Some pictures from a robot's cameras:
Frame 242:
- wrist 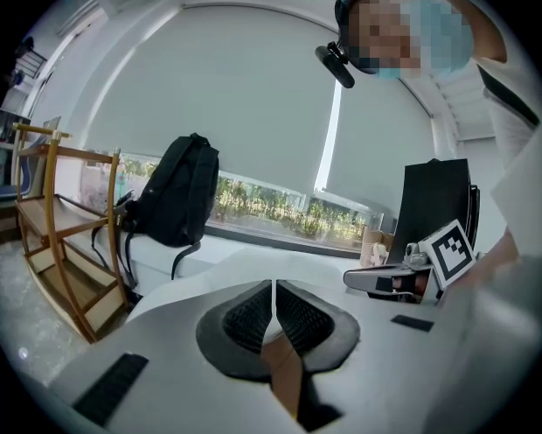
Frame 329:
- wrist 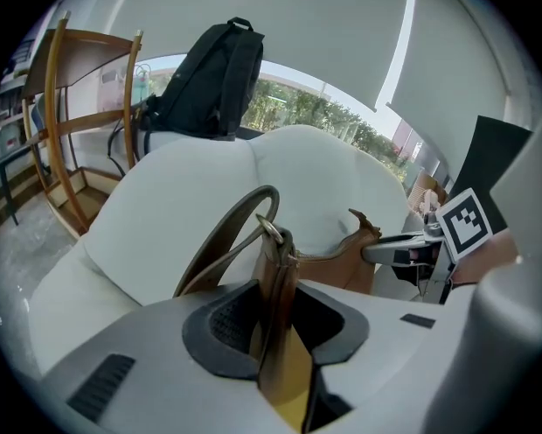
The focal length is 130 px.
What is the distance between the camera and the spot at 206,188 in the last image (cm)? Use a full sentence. The distance between the lens and the spot at 206,188 in the last image is 14.4 cm.
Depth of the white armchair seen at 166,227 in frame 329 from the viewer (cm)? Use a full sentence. In camera coordinates, the white armchair seen at 166,227 in frame 329 has a depth of 11.5 cm.
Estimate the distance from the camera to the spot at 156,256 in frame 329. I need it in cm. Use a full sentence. The camera is separated from the spot at 156,256 in frame 329 by 10.4 cm.
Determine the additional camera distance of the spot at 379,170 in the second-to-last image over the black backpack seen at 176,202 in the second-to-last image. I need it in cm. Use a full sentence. The distance from the camera to the spot at 379,170 in the second-to-last image minus the distance to the black backpack seen at 176,202 in the second-to-last image comes out to 28.5 cm.
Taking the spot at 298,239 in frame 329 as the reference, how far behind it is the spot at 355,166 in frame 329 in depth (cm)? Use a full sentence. The spot at 355,166 in frame 329 sits deeper in the scene than the spot at 298,239 in frame 329, by 3.4 cm.
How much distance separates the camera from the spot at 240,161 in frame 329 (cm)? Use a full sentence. Along the camera's viewing axis, the spot at 240,161 in frame 329 is 18.4 cm out.
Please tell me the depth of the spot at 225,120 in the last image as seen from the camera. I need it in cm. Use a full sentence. As far as I can tell, the spot at 225,120 in the last image is 34.6 cm from the camera.
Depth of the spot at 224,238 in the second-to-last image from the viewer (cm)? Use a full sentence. The spot at 224,238 in the second-to-last image has a depth from the camera of 71.9 cm.
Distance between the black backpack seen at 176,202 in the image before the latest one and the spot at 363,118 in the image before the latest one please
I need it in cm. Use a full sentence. In the real scene, the black backpack seen at 176,202 in the image before the latest one and the spot at 363,118 in the image before the latest one are separated by 122.0 cm, point to point.
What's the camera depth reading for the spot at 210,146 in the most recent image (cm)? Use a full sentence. The depth of the spot at 210,146 in the most recent image is 16.6 cm.
